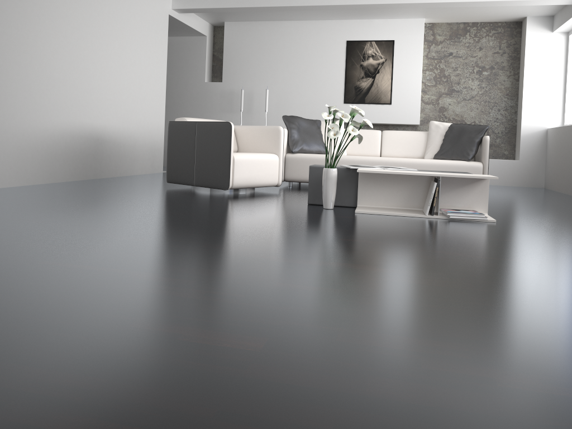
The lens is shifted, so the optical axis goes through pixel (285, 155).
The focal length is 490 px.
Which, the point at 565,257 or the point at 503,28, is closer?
the point at 565,257

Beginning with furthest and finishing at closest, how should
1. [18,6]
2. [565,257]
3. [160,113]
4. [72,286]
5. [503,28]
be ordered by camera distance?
[503,28] > [160,113] > [18,6] > [565,257] > [72,286]

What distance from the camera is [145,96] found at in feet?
21.3

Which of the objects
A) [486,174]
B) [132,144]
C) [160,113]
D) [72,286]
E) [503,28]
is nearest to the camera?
[72,286]

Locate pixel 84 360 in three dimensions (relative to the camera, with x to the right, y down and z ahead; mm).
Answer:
(-430, 438, 1050)

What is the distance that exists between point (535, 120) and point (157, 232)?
6.43 metres

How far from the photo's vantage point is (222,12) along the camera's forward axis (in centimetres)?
771

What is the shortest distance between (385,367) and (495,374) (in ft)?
0.78

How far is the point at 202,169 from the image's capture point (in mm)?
4550

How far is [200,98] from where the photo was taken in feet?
27.6

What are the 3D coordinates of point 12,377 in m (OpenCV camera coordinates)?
(-0.54, 0.44, 0.96)

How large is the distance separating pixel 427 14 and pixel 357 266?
6.20 meters

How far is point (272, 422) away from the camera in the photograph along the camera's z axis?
33.3 inches

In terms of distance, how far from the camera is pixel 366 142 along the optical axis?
5.96 meters

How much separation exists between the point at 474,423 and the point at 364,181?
9.86 feet

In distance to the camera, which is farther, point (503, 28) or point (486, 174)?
point (503, 28)

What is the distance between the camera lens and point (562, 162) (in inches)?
253

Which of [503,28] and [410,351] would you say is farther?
[503,28]

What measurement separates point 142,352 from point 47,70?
4294 mm

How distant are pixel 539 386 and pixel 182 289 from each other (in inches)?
40.4

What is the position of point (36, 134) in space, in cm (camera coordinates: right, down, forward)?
(-234, -20, 461)

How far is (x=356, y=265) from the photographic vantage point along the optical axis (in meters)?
1.99

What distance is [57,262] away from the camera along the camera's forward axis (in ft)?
6.07
